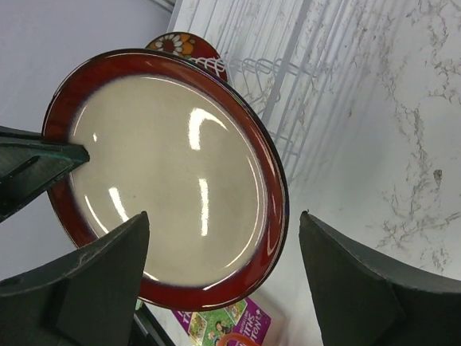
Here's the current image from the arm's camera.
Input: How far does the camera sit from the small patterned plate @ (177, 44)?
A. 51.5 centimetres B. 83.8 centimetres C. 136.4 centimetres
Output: A. 51.5 centimetres
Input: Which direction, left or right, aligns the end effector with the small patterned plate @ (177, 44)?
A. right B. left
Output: B. left
